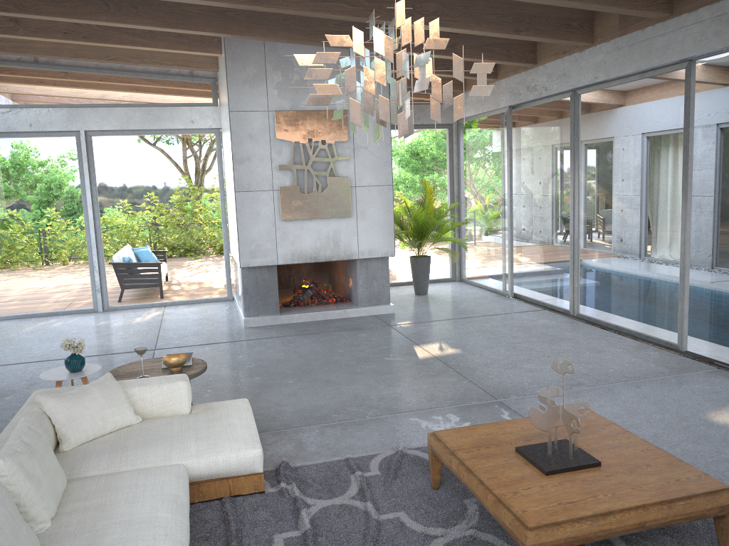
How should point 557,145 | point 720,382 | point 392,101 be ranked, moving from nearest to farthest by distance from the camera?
point 392,101 → point 720,382 → point 557,145

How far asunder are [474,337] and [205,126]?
5324 mm

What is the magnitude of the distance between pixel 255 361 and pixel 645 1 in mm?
4961

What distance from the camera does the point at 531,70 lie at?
8.09m

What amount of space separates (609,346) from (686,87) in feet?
8.47

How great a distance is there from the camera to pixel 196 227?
9.78m

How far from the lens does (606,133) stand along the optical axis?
6992mm

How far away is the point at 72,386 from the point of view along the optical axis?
4.11 m

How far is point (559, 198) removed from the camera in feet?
26.2

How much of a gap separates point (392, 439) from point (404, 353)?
2.19 m

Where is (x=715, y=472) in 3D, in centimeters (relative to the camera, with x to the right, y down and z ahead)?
(204, 116, 367)

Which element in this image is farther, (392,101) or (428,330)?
(428,330)

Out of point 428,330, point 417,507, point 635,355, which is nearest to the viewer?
point 417,507

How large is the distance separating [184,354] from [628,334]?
4.68 m

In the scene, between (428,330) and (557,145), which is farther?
(557,145)

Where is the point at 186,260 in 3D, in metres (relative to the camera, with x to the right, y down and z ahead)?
(-2.76, -0.19, 9.81)

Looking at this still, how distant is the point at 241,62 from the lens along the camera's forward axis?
24.9 feet

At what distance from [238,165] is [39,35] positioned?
8.95ft

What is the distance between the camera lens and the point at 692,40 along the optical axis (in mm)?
5533

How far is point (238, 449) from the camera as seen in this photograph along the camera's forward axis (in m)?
3.58

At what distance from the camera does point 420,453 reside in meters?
4.08

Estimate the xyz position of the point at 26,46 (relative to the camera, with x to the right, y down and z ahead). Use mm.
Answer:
(-4476, -3005, 8366)

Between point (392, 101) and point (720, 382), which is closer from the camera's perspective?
point (392, 101)
